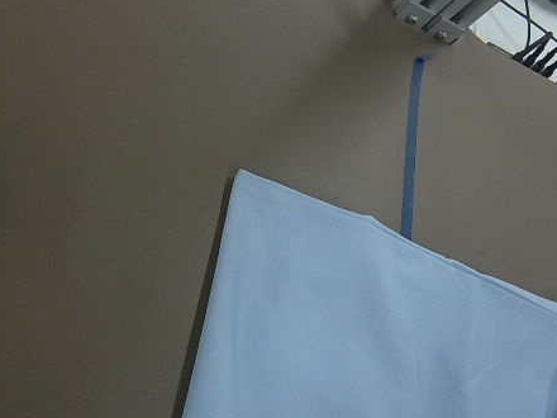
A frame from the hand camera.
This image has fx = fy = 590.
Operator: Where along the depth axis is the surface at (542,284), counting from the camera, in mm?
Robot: 476 mm.
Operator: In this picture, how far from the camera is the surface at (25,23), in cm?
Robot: 35.4 cm.
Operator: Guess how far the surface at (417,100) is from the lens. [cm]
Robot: 48.0 cm.
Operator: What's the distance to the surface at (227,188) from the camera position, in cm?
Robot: 37.7 cm.
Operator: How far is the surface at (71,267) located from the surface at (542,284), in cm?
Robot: 36.4 cm.
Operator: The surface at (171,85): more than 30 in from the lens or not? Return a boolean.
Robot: False
